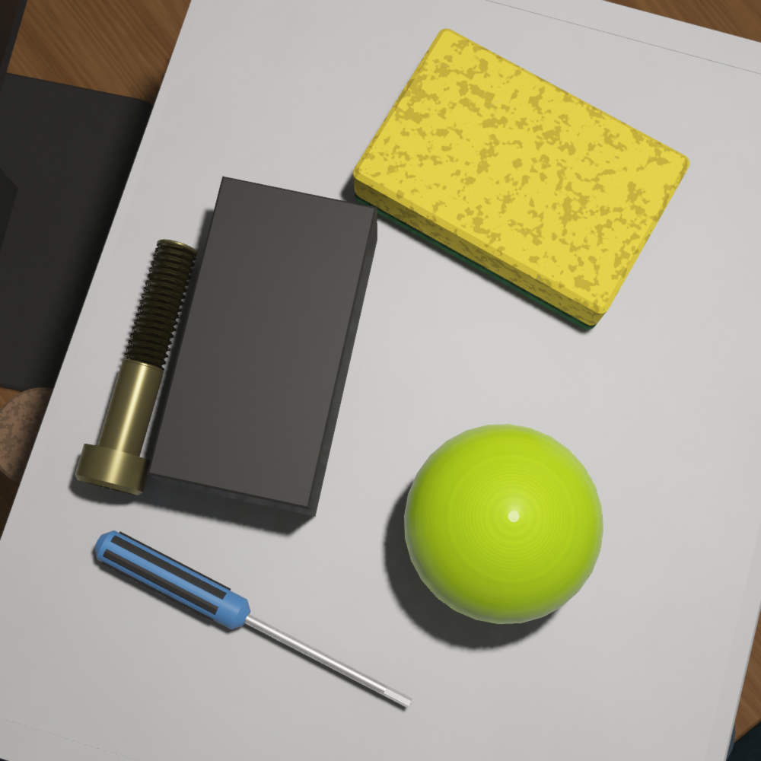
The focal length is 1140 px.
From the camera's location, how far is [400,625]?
41.1 cm

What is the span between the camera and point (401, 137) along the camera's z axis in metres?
0.415

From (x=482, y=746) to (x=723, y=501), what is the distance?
0.125m

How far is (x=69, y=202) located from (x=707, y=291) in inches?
19.77

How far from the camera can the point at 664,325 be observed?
431mm

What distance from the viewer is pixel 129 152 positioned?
0.798 metres

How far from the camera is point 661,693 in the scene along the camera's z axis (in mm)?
406

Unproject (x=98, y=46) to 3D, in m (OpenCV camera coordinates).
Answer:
(-0.204, -0.241, 0.824)

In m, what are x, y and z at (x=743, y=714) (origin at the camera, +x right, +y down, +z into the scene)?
(0.234, 0.216, 0.736)

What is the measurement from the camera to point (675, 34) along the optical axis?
17.80 inches

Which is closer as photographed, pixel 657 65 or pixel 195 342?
pixel 195 342

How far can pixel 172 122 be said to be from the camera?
44.7cm

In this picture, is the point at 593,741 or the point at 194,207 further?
the point at 194,207

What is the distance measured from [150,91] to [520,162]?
1.559 feet

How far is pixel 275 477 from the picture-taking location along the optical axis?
382mm

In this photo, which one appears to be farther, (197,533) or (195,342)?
(197,533)

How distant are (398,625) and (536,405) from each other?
0.096m
